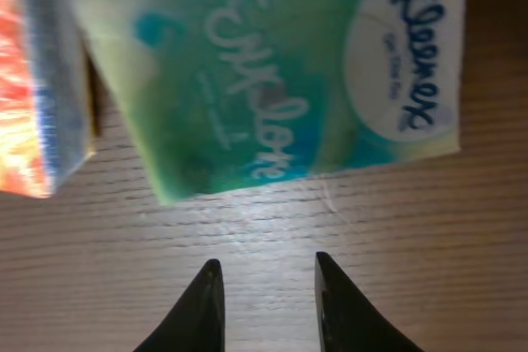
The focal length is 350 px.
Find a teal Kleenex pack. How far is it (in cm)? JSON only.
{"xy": [280, 69], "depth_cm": 6.7}
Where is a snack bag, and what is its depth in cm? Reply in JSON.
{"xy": [6, 121], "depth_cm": 7.5}
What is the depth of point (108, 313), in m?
0.148
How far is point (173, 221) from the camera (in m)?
0.123
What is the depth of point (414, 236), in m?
0.125
